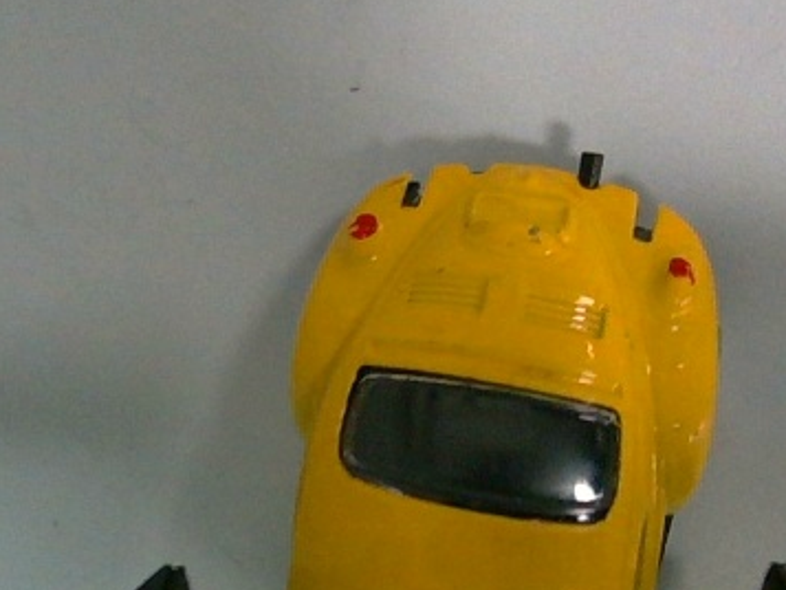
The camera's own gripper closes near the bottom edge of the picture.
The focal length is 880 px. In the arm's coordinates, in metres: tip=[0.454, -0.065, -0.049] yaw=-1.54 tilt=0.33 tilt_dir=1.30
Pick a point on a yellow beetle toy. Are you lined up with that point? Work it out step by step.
Yellow beetle toy: pixel (481, 551)
Where the gripper would land: (459, 571)
Error right in the image ≈ 0.004 m
Error up in the image ≈ 0.015 m
Image right, in the arm's axes = (cos(yaw), sin(yaw)) = (cos(-1.54), sin(-1.54)) = (0.031, -1.000)
Image up, in the arm's axes = (-sin(yaw), cos(yaw)) = (1.000, 0.031)
Move = error right × image right + error up × image up = 0.004 × (0.031, -1.000) + 0.015 × (1.000, 0.031) = (0.015, -0.004) m
New position = tip + move = (0.454, -0.065) + (0.015, -0.004) = (0.469, -0.069) m
Length of the move = √(0.015² + (-0.004)²) = 0.016 m
Lined up (within 0.02 m)? 0.016 < 0.02, so yes
